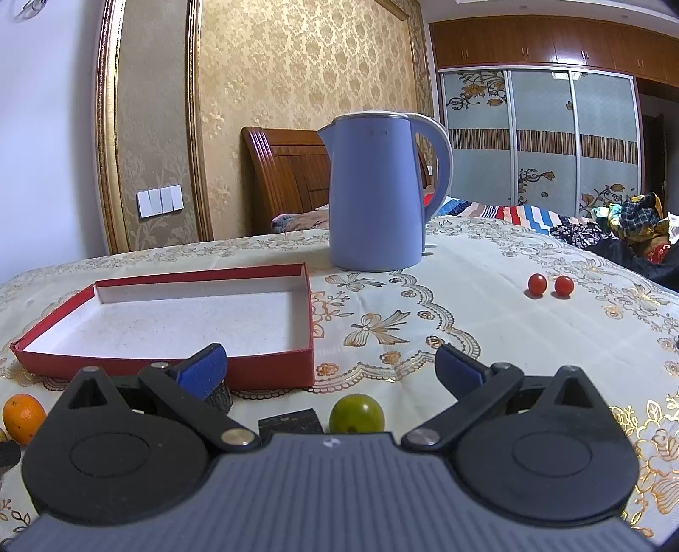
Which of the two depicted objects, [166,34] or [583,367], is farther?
[166,34]

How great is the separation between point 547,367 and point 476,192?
3.556m

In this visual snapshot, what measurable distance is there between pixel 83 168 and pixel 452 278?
1.120m

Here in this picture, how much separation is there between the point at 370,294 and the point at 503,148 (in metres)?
3.425

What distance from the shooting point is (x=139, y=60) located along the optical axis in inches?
30.57

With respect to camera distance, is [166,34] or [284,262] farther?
[166,34]

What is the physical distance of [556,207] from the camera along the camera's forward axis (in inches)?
106.70

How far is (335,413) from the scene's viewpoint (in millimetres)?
164

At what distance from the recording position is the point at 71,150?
0.733 metres

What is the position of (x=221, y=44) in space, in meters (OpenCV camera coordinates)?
(-0.468, -0.962, 1.051)

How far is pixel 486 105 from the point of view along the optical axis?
286.7 cm

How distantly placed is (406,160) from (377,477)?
44.0 cm

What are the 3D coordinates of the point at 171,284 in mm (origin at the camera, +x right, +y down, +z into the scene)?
(-207, 21, 377)

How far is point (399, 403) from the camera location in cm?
19.8

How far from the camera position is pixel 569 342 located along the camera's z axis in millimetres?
229

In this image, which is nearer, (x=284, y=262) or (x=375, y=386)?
(x=375, y=386)

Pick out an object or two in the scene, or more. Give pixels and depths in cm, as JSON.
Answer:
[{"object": "blue kettle", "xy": [377, 192], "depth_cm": 42.8}, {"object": "green fruit", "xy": [357, 414], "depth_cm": 15.9}]

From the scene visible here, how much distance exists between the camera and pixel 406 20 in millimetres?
2216
